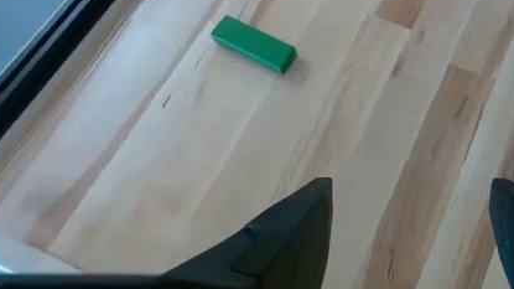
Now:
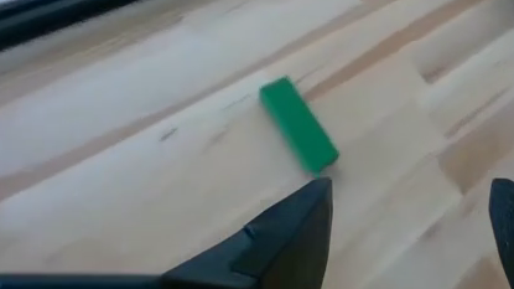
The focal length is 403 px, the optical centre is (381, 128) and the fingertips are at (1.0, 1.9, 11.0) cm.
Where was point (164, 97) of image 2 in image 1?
[149, 78]
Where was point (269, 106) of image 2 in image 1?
[227, 44]
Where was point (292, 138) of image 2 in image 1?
[254, 55]
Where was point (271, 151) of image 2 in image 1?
[246, 75]
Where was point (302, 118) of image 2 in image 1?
[254, 37]
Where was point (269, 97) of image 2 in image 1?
[224, 38]
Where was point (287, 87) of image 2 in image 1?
[232, 21]
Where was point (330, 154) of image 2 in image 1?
[287, 50]
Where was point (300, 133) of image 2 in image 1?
[258, 48]
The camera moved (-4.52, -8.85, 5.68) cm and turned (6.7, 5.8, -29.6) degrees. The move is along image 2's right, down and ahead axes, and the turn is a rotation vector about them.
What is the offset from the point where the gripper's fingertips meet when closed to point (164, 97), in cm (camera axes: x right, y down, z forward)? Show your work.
In image 1: (149, 78)
Lens distortion: small
Without the rotation = (149, 78) rotated by (-6.7, -5.8, 29.6) degrees = (146, 0)
Disparity in y = 0 - 97 = -97 px
Pixels from centre = 0 - 128 = -128 px
Depth = (focal length · move down - pixels from centre · move ahead) / disparity = (403 · (-8.85) - (-128) · 5.68) / (-97) = (-3566.55 - (-727.04)) / (-97) = -2839.51 / (-97) = 29.3 cm
Right of the camera ≈ -16.0 cm
Down from the camera ≈ -2.3 cm
Offset = (right, down, depth) - fingertips = (-16.0, -2.3, 29.3) - (1.0, 1.9, 11.0) = (-17.0, -4.2, 18.3) cm
Between the fingers? no
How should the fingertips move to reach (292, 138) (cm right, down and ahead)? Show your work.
In image 1: (254, 55)
Lens distortion: small
Without the rotation = (254, 55) rotated by (-6.7, -5.8, 29.6) degrees = (255, 36)
Disparity in y = 36 - 138 = -102 px
Pixels from centre = 36 - 128 = -92 px
Depth = (focal length · move down - pixels from centre · move ahead) / disparity = (403 · (-8.85) - (-92) · 5.68) / (-102) = (-3566.55 - (-522.56)) / (-102) = -3043.99 / (-102) = 29.8 cm
Right of the camera = (x - centre x) · depth / focal length = (292 - 381) · 29.8 / 403 = -6.6 cm
Down from the camera = (y - centre y) · depth / focal length = (138 - 128) · 29.8 / 403 = 0.7 cm
Offset = (right, down, depth) - fingertips = (-6.6, 0.7, 29.8) - (1.0, 1.9, 11.0) = (-7.6, -1.2, 18.8) cm
Between the fingers? no
